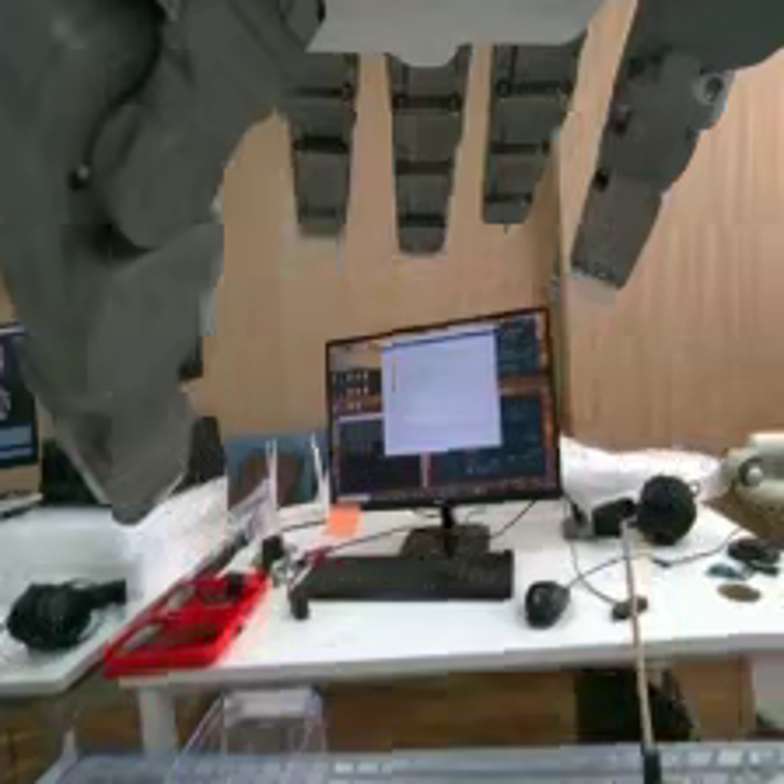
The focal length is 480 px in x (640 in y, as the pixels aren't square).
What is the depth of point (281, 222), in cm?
275.9
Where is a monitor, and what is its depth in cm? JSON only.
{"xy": [460, 411], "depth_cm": 108.6}
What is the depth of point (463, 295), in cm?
264.0
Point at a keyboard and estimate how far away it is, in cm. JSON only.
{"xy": [488, 575], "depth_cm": 90.5}
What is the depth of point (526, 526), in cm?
114.7
